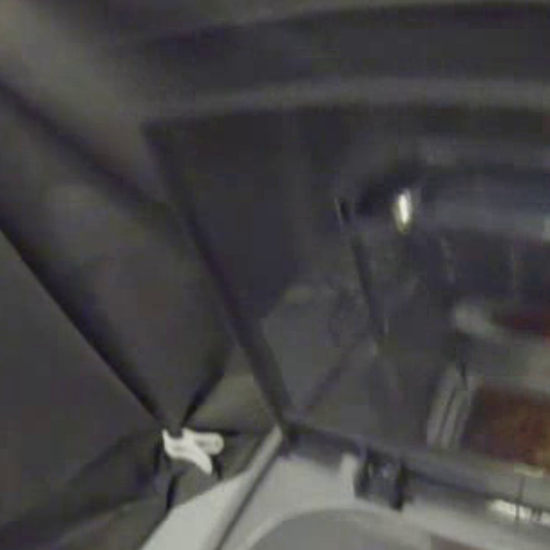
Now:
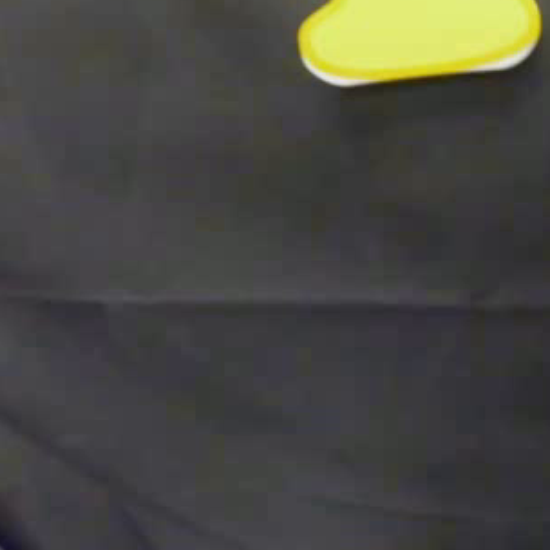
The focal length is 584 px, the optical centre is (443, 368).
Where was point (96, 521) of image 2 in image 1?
[177, 306]
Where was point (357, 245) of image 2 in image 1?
out of view
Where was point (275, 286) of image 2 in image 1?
out of view
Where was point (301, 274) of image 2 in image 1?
out of view
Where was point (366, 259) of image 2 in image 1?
out of view
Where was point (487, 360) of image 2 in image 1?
out of view
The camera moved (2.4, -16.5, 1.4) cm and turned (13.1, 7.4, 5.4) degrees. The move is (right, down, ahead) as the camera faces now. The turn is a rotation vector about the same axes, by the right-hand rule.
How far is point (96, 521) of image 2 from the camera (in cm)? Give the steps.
Same point in image 1: (177, 306)
Lens distortion: too large to triangulate
Depth ~ 80.5 cm
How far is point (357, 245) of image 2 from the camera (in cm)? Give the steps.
Same point in image 1: out of view, so can't triangulate
Depth ~ 34.9 cm
